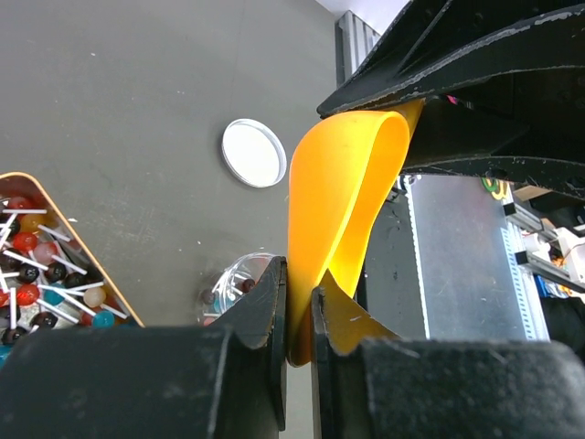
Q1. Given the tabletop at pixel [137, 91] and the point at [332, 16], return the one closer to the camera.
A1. tabletop at pixel [137, 91]

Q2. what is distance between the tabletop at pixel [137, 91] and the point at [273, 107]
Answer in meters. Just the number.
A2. 0.178

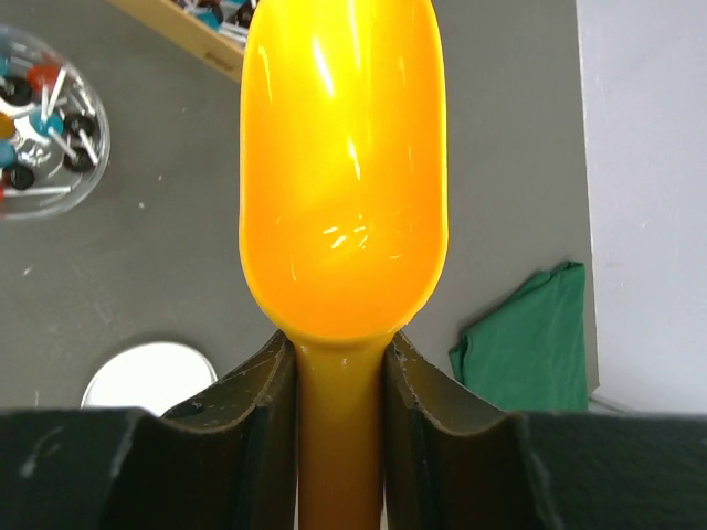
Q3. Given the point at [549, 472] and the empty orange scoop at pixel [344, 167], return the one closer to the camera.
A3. point at [549, 472]

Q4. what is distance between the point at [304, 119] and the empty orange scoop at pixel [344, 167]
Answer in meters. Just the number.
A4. 0.016

